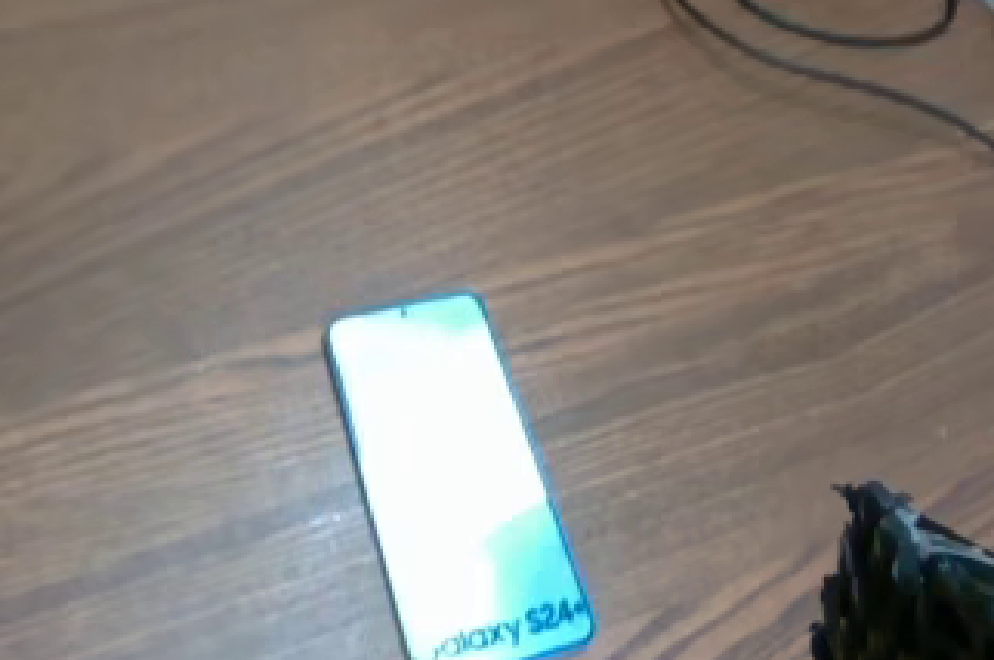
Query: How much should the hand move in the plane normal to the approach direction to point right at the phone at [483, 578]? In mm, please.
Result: You'd move 47mm to the right and 245mm down.
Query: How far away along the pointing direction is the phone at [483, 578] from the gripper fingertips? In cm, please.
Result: Still 22.2cm.
